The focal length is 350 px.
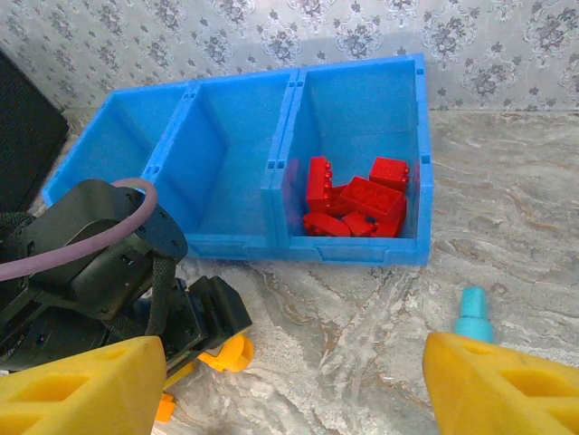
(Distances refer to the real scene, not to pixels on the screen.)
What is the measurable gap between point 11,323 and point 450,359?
0.205 m

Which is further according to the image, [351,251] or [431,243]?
[431,243]

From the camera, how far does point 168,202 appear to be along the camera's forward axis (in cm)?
42.8

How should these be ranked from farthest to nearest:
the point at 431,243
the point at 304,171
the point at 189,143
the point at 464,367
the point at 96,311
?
the point at 189,143 → the point at 304,171 → the point at 431,243 → the point at 96,311 → the point at 464,367

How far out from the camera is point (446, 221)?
411 mm

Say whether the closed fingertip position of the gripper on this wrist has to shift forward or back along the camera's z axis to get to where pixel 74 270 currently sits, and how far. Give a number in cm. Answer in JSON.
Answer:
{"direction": "forward", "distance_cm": 9.0}

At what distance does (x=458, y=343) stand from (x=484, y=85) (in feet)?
1.686

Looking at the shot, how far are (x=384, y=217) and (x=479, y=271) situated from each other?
11.3cm

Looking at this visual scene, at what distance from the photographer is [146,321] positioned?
0.835 ft

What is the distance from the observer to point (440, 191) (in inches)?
17.21

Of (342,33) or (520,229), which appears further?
(342,33)

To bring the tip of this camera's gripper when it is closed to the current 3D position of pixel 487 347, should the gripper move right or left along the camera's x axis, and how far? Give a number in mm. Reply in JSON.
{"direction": "right", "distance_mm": 44}

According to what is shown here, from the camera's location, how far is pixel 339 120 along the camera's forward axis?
1.630 ft

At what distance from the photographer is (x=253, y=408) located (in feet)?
1.135

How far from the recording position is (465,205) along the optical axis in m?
0.418

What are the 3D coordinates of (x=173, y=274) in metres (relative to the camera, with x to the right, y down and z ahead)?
(-0.070, 0.033, 0.209)

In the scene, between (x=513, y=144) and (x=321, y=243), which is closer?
(x=321, y=243)

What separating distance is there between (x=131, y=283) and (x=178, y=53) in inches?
20.39

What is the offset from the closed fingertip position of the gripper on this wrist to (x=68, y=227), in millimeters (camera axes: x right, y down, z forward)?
(-115, -31, 86)

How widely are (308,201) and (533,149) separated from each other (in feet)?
0.962

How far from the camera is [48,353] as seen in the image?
196 millimetres

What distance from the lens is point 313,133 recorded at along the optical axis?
477 mm

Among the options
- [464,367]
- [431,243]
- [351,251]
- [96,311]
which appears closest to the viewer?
[464,367]

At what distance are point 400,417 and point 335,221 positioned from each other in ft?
0.664

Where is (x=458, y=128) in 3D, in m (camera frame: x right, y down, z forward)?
(0.233, -0.124, 0.488)

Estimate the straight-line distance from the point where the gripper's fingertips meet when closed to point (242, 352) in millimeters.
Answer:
284

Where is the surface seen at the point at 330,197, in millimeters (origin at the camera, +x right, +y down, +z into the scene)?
(48, -25, 426)
